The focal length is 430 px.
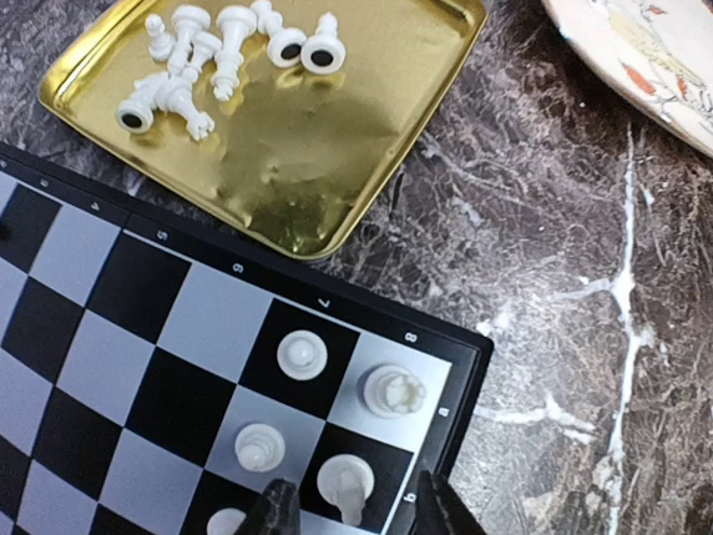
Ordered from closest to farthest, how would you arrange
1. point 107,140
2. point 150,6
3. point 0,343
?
point 0,343 < point 107,140 < point 150,6

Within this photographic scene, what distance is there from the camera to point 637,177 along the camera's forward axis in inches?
7.47

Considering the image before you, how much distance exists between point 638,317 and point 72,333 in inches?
9.38

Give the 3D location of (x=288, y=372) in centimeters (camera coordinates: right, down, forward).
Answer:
(-2.1, 3.3, 13.2)

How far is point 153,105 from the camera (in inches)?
6.47

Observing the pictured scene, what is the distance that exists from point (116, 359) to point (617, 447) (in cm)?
20.6

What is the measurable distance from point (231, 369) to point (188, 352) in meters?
0.016

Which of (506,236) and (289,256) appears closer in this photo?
(289,256)

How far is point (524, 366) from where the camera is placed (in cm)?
16.0

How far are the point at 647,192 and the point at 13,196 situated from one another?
30.5 cm

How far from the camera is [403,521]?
0.126m

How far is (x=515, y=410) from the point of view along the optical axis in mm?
155

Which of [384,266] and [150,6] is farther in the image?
[150,6]

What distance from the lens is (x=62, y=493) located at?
0.376 feet

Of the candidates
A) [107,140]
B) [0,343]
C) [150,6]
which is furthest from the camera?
[150,6]

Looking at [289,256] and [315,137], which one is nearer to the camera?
[289,256]

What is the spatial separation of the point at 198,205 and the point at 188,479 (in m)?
0.097

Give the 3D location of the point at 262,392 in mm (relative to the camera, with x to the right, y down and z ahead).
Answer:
(-31, 41, 133)

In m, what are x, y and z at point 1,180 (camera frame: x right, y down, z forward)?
(-0.157, -0.039, 0.141)

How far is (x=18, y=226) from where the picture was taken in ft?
0.451

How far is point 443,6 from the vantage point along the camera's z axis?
201mm

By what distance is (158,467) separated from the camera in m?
0.123

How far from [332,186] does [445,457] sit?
0.110m
